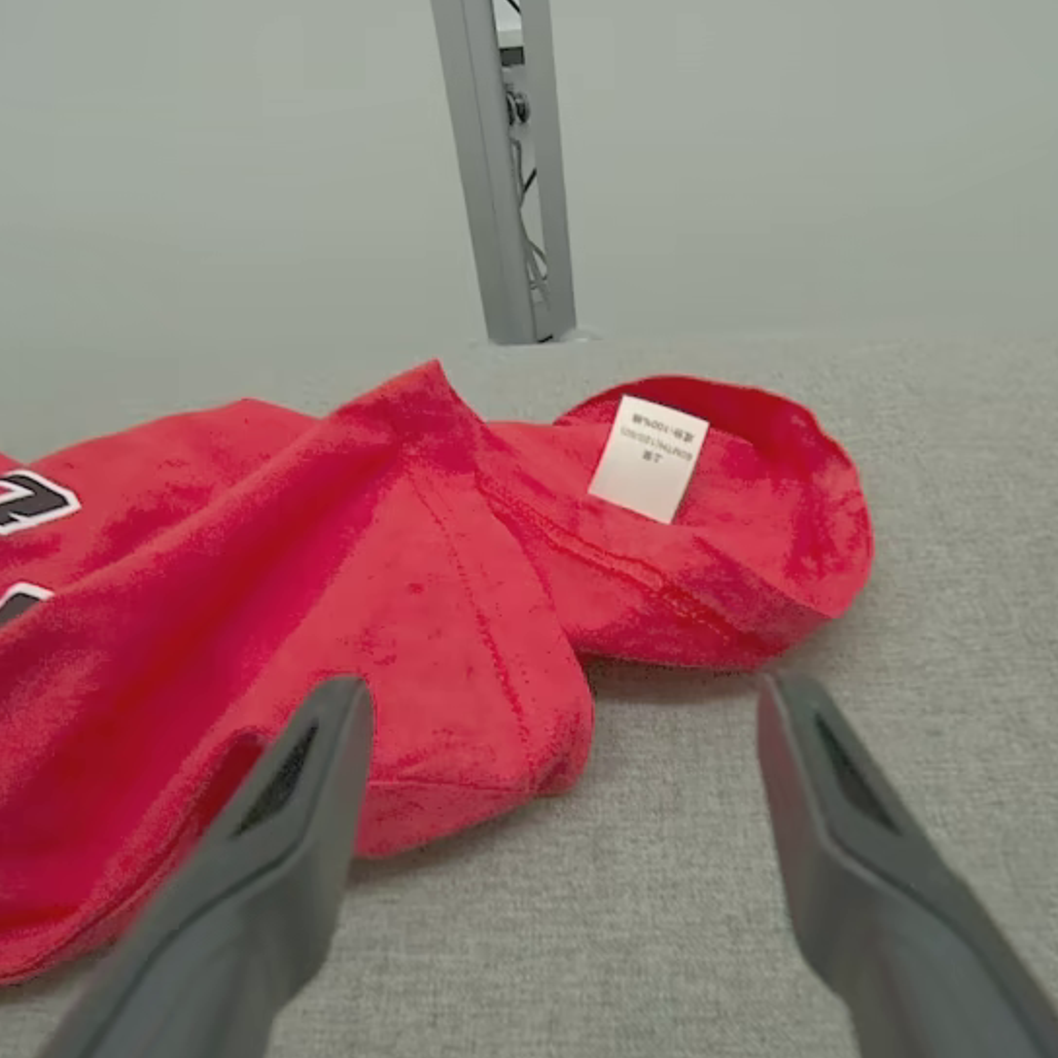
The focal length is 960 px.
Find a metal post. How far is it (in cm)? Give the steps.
Location: (487, 96)
Endpoints: (448, 95), (556, 82)
Size in pixels = sqrt((556 - 448)^2 + (95 - 82)^2) = 109 px
Real size ≈ 7.0 cm
Distance from the camera = focal length * real size / size in pixels = 960 * 7.0 / 109 = 61.7 cm
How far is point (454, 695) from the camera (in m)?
0.201
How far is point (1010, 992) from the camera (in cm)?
6.9
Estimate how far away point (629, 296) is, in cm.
69.2
